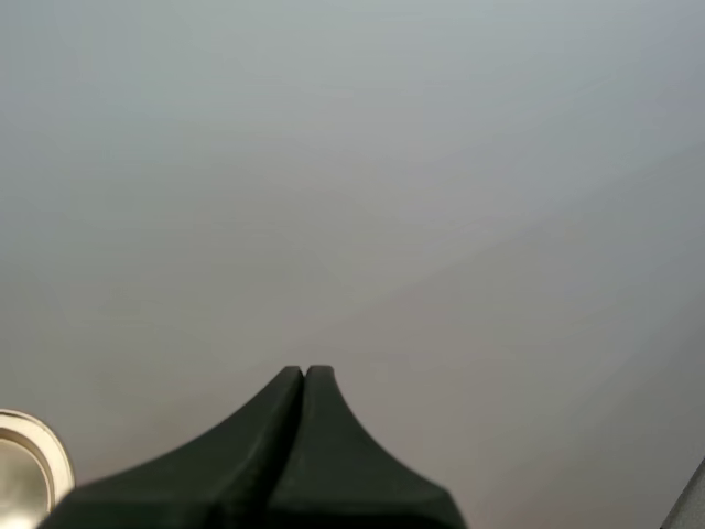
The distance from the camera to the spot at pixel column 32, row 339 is 45.5 cm.
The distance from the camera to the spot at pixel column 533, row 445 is 48.7 cm.
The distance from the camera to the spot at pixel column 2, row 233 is 40.1 cm.
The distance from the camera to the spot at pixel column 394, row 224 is 37.9 cm.
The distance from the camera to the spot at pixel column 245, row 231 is 38.9 cm.
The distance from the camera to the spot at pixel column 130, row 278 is 41.6 cm.
